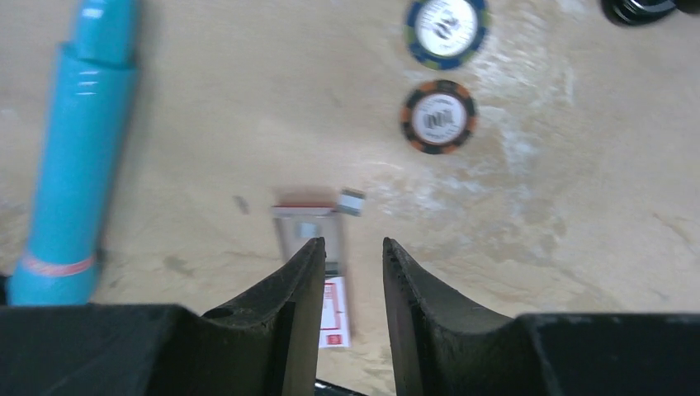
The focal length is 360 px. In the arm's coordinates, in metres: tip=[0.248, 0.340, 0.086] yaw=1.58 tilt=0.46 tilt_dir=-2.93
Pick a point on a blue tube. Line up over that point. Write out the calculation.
Blue tube: pixel (54, 278)
Going straight down, the gripper lands at: (365, 200)
Gap right in the picture ≈ -0.191 m
Gap up in the picture ≈ -0.046 m
Picture right, in the arm's axes = (cos(yaw), sin(yaw)) = (cos(1.58), sin(1.58)) = (-0.009, 1.000)
Picture up, in the arm's axes = (-sin(yaw), cos(yaw)) = (-1.000, -0.009)
Move = gap right × picture right + gap up × picture up = -0.191 × (-0.009, 1.000) + (-0.046) × (-1.000, -0.009) = (0.048, -0.191) m
Goal = tip + move = (0.248, 0.340) + (0.048, -0.191) = (0.296, 0.149) m
Distance to move = √(0.048² + (-0.191)²) = 0.197 m
Lined up to begin with (within 0.02 m)? 0.197 ≥ 0.02, so no
